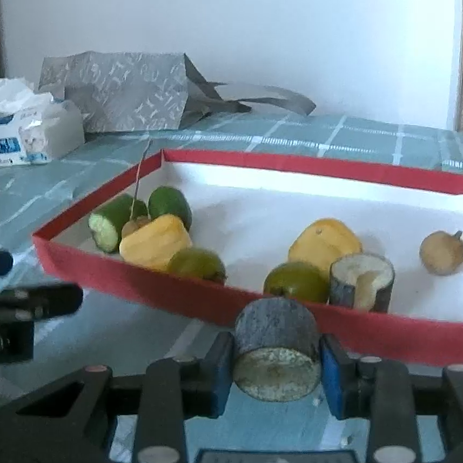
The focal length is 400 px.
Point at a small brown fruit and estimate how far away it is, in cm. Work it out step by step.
Pixel: (443, 253)
Edge pixels: (443, 230), (443, 275)
Apparent span = 275 − 230 = 45 px
Actual span ≈ 2.9 cm
Distance = focal length × actual span / apparent span = 400 × 2.9 / 45 = 25.8 cm
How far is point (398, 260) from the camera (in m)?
0.276
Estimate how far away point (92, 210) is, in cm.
31.6
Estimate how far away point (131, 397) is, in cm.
8.2
